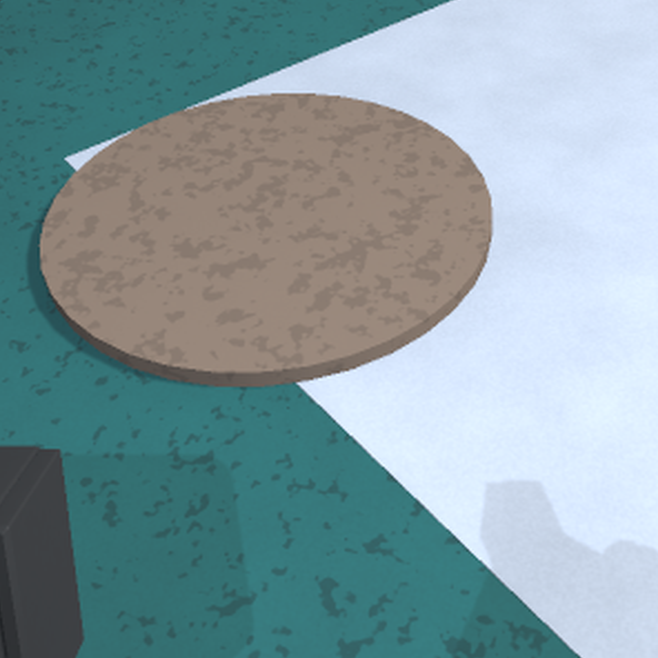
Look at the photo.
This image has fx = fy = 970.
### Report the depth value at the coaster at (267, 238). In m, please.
approx. 0.214m

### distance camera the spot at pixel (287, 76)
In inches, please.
approx. 10.7in

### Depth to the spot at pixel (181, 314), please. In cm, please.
approx. 19.8cm

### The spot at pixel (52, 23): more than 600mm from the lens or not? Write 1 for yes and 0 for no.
0

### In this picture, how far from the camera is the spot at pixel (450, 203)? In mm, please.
approx. 219mm

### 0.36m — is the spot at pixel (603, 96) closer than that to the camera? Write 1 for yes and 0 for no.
1

